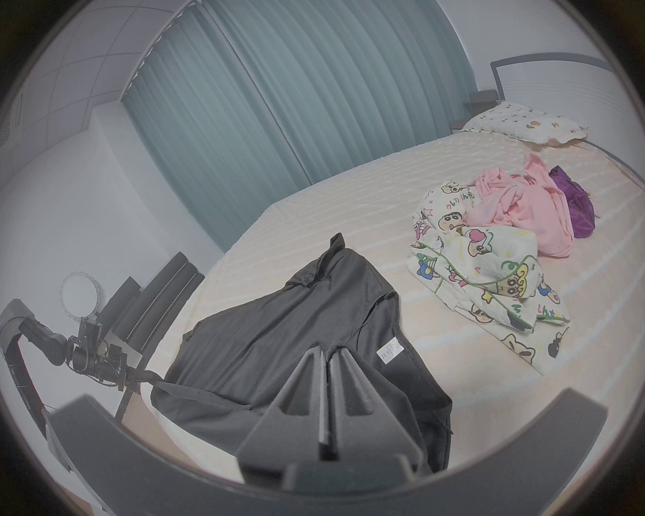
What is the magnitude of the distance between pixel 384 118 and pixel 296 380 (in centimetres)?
162.8

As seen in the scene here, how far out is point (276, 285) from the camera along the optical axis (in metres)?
0.433

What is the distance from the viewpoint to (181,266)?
1758 mm

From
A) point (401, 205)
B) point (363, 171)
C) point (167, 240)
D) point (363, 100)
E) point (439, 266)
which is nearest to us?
point (439, 266)

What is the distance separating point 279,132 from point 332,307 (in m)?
1.601

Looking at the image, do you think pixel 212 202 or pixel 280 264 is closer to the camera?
pixel 280 264

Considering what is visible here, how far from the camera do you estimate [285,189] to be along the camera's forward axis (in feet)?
5.431

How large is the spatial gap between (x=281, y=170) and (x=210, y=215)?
1.209 m

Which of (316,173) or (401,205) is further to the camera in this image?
(316,173)

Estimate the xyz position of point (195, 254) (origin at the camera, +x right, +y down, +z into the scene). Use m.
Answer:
(-1.679, -0.049, 1.997)

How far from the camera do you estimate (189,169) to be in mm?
1587

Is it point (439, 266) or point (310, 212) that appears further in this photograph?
point (310, 212)

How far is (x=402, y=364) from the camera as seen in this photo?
178mm

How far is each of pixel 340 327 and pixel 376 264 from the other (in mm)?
144

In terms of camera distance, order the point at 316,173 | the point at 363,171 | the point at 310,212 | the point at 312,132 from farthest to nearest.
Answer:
the point at 316,173 → the point at 312,132 → the point at 363,171 → the point at 310,212

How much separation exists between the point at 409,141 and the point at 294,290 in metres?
1.523

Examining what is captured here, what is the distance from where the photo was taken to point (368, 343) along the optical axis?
0.218m

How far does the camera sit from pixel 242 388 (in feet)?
0.759

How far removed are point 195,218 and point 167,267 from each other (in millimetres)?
791

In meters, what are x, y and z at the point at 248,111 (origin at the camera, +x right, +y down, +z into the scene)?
(-0.658, -1.302, 1.181)

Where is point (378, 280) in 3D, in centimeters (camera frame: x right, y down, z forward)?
(9.6, 3.8, 29.1)

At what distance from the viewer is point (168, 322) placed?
1383 mm

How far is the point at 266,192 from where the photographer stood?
1720mm
